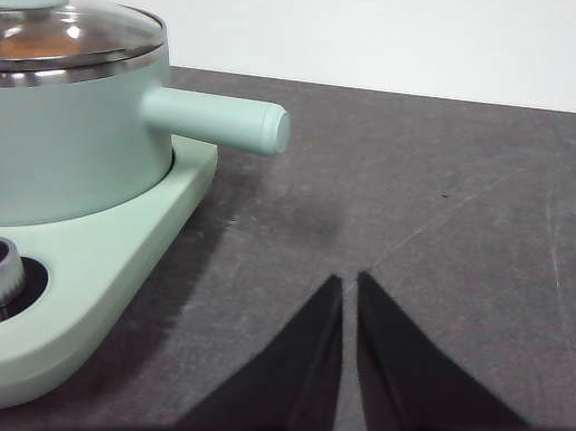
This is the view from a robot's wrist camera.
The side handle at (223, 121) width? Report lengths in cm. 3cm
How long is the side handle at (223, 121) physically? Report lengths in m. 0.09m
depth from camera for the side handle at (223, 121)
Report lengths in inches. 11in
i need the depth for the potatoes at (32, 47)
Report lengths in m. 0.26m
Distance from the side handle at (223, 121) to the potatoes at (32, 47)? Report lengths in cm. 10cm
